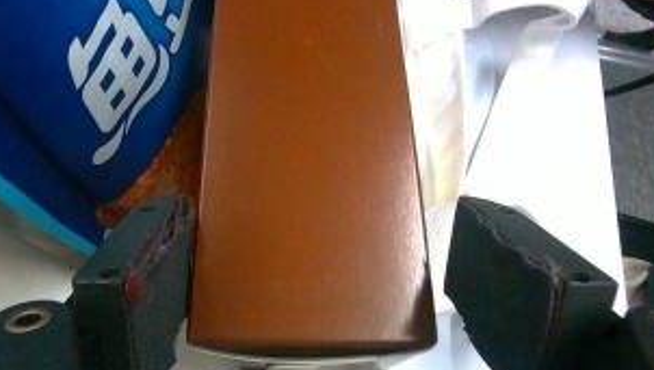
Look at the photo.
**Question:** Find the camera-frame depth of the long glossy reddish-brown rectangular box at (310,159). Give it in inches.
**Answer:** 4.4 in

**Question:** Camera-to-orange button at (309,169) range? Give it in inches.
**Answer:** Orange button not found

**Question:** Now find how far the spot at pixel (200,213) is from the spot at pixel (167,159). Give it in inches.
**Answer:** 2.9 in

